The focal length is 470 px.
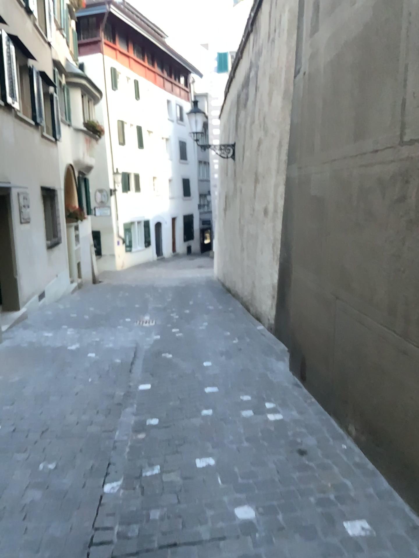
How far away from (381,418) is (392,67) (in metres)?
1.75

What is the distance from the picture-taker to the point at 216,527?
207cm

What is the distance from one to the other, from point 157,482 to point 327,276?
1747 mm

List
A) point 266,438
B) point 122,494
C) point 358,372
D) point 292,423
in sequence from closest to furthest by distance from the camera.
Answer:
point 122,494, point 358,372, point 266,438, point 292,423

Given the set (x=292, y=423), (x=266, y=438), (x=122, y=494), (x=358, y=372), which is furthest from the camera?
(x=292, y=423)

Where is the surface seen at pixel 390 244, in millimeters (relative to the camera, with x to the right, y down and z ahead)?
(901, -142, 2322)

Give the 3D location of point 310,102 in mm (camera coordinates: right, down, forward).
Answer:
(788, -1328, 3652)

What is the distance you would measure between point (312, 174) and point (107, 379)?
100 inches

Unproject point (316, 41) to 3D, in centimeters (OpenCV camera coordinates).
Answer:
(81, -174, 353)

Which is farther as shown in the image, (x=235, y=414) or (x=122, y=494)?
(x=235, y=414)

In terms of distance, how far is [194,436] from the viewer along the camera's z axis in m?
3.06

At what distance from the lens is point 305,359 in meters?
3.91

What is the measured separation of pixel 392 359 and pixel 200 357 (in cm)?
277

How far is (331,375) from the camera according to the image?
3.24 m

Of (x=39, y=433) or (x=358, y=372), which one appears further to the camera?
(x=39, y=433)

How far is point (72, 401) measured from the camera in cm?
374

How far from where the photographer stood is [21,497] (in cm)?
237

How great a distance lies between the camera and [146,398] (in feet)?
12.5

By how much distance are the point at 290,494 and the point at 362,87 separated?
7.24 ft

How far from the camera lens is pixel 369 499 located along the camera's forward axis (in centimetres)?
221

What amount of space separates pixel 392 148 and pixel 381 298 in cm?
76

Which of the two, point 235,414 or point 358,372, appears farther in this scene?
point 235,414

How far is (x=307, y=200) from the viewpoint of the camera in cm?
374
